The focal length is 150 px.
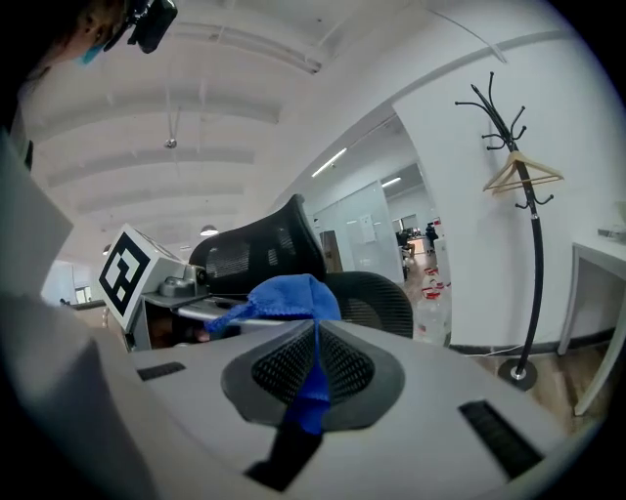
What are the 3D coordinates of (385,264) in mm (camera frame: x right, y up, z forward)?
(1589, -352, 3236)

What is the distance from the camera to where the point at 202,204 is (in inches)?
159.01

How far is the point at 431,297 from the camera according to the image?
3.352ft

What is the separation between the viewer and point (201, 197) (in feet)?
12.15

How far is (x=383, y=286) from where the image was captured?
6.93 inches

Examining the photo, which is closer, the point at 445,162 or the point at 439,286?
the point at 445,162

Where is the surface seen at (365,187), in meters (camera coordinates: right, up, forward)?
(1.151, 1.460, 3.302)

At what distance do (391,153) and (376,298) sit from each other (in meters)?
3.53

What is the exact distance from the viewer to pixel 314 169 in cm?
190.2

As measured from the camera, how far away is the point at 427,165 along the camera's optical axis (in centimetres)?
84.2

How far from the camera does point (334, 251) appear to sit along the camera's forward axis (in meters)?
1.83

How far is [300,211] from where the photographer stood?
192 millimetres

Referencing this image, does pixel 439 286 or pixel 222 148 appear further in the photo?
pixel 222 148

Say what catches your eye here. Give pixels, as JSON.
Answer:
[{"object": "cloth", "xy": [311, 376]}]

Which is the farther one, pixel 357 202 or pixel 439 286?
pixel 357 202

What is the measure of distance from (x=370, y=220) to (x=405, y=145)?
5.872 ft

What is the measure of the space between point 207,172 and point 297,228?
171.68 inches

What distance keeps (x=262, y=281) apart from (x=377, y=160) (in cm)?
363.0
